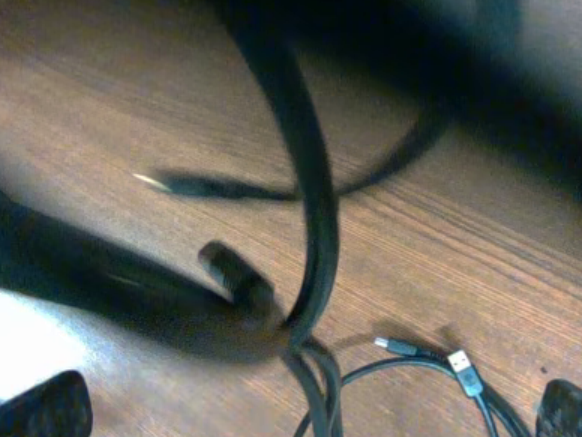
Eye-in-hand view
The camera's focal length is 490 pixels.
Input: Out of point (207, 254) and point (369, 329), which is closer in?
Output: point (369, 329)
Input: What's the camera depth reading for point (161, 129)?
Output: 20.2 in
Input: Is point (488, 159) less than 30 in out from the lens? (Y/N)
Output: Y
Input: What is the distance between the camera and point (545, 72)?
Output: 16.4 in
Input: Measure how far point (369, 329) and point (207, 254) are from each other.
Output: 6.3 in
Input: Estimate the distance from the camera to point (197, 359).
Output: 16.1 in
Input: How far back from the lens is point (434, 192)?
Output: 15.9 in
